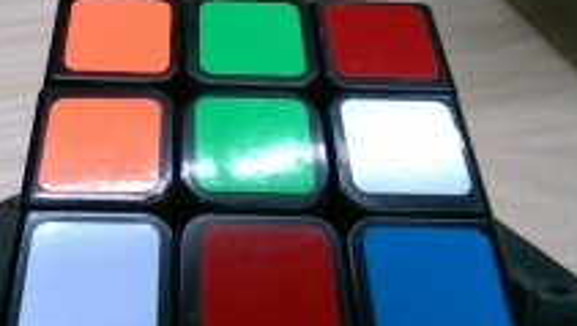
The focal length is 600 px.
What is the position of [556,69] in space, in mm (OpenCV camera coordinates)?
(89, -31, 223)

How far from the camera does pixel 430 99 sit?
0.085m

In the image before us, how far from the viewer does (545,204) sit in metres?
0.185

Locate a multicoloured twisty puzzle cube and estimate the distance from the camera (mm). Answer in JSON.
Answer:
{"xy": [252, 182], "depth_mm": 73}

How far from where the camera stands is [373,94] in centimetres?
8.4

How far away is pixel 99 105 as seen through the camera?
75 mm

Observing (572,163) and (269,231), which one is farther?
(572,163)

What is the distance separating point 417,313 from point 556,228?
0.127 meters

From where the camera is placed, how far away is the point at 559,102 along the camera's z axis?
0.697 ft

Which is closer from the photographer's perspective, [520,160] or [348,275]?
[348,275]

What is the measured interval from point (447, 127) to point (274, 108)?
2.2cm

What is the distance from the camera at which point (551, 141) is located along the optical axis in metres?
0.202

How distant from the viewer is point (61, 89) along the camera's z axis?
7.6cm

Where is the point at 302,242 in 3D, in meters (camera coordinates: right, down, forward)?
(0.001, 0.009, 0.070)

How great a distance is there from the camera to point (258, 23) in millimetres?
88

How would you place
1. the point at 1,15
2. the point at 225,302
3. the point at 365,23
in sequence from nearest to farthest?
1. the point at 225,302
2. the point at 365,23
3. the point at 1,15

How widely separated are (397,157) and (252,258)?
0.078ft

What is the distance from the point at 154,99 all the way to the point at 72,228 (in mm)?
21
